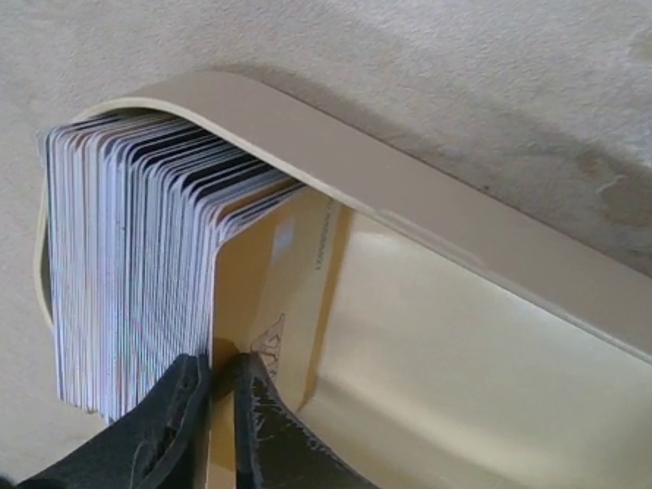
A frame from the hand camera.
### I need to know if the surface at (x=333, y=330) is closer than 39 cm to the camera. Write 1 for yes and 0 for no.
1

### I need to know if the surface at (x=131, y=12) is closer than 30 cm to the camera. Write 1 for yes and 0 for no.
1

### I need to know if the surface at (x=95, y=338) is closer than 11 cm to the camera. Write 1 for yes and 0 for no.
0

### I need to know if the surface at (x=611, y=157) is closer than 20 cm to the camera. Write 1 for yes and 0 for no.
1

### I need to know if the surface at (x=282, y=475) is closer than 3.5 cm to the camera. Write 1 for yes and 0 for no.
0

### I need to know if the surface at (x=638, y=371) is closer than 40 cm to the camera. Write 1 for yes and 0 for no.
1

